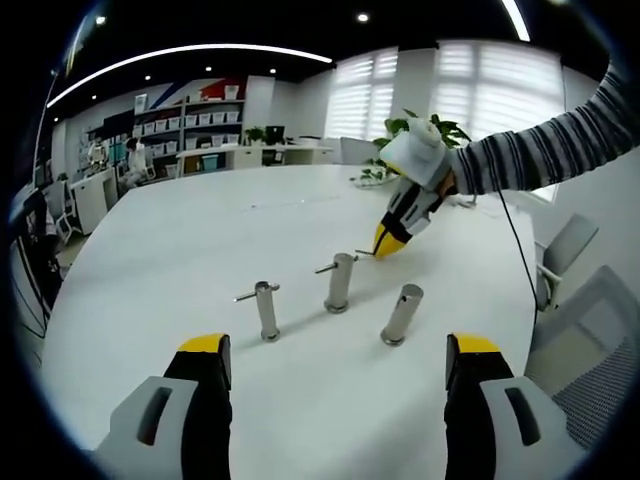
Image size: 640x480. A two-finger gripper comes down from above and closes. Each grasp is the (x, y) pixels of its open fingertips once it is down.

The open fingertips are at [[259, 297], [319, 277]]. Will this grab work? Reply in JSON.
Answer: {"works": false, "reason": "slips"}

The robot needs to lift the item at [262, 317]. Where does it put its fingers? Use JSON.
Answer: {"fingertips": [[234, 327], [286, 301]]}

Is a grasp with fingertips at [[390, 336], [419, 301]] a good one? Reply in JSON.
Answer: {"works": true}

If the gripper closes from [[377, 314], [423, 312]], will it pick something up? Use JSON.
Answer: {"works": true}

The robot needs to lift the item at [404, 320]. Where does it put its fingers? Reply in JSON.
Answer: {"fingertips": [[382, 307], [422, 323]]}

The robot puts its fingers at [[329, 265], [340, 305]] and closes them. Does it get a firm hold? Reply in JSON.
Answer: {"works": true}

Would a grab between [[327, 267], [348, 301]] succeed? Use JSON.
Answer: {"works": true}

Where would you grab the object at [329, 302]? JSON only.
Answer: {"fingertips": [[322, 274], [356, 292]]}

